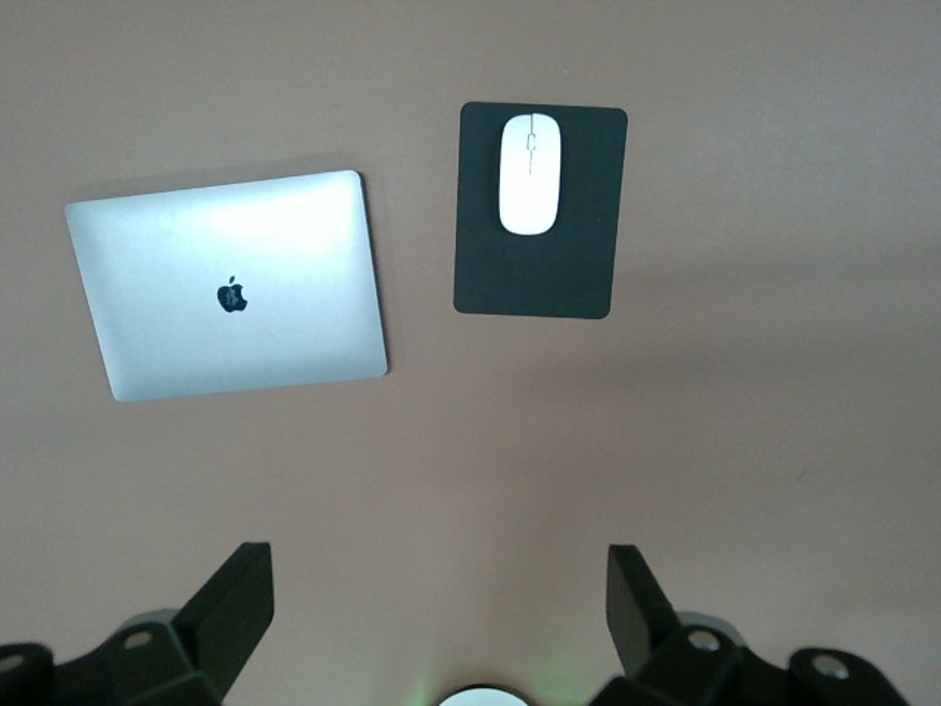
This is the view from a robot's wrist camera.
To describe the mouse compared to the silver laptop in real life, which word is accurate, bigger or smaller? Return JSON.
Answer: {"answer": "smaller"}
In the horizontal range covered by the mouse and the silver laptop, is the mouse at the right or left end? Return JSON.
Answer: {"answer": "right"}
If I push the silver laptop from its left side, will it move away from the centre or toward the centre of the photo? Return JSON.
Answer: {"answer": "toward the centre"}
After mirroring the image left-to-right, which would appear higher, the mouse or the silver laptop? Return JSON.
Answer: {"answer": "the mouse"}
